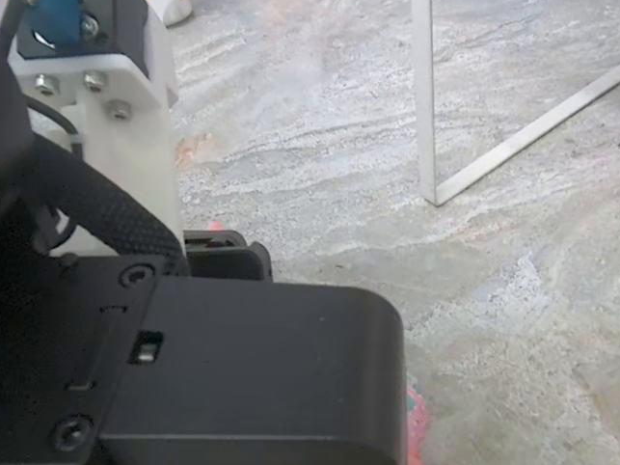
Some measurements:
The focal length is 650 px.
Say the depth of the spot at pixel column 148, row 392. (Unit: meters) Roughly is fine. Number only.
0.11
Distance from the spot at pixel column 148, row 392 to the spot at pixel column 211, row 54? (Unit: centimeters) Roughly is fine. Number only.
47
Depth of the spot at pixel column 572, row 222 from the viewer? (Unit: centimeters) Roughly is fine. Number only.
33
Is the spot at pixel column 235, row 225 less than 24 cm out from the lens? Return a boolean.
False
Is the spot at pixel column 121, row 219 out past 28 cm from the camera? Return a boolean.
False
